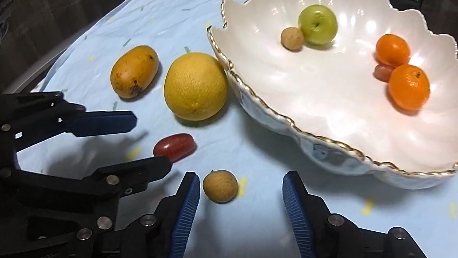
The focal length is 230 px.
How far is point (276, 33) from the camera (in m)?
0.246
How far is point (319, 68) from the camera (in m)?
0.224
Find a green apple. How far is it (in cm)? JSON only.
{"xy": [318, 23], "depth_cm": 22.2}
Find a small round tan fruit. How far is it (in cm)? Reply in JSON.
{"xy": [219, 185], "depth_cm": 13.9}
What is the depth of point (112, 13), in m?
0.336
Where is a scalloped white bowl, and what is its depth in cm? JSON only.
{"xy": [322, 98], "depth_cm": 19.6}
